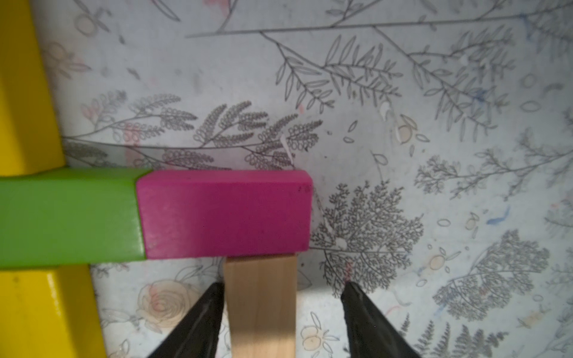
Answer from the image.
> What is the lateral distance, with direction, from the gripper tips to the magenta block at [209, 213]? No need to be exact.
Left 3 centimetres.
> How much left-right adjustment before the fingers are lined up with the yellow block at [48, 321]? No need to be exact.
Left 9 centimetres.
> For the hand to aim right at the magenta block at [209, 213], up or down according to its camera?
Up.
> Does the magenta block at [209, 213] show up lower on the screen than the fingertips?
No.
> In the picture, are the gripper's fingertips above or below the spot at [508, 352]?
Above.
